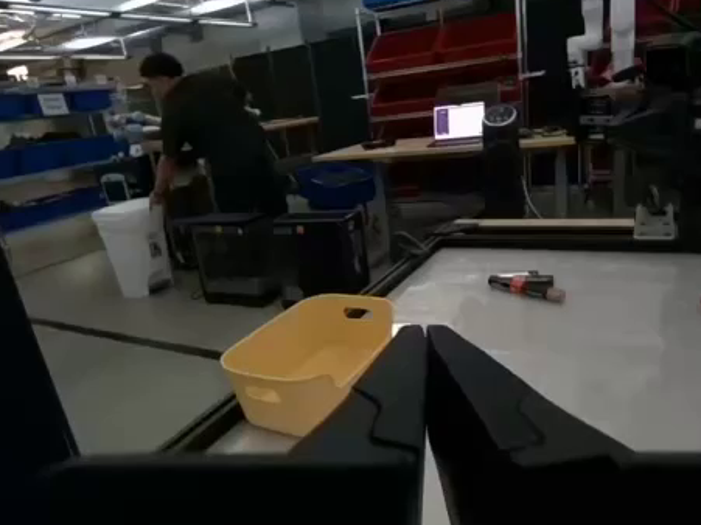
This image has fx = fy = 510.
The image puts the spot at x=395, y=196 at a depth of 3.80 m.
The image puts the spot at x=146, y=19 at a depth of 4.96 m.
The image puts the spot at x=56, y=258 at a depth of 4.55 m.
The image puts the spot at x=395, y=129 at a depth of 3.91 m.
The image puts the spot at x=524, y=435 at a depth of 0.06 m.
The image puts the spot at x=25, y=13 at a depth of 4.75 m.
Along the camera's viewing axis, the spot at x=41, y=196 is 4.24 m out.
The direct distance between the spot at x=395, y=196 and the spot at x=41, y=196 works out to 2.91 m.
